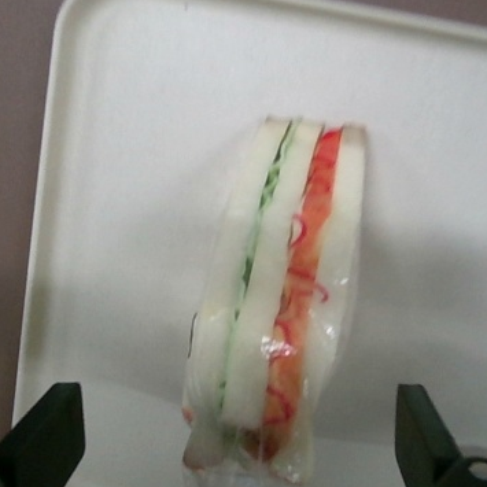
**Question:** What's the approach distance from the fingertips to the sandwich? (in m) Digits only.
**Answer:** 0.021

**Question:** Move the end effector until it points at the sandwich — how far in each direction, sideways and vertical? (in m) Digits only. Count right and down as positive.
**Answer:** [+0.011, -0.024]

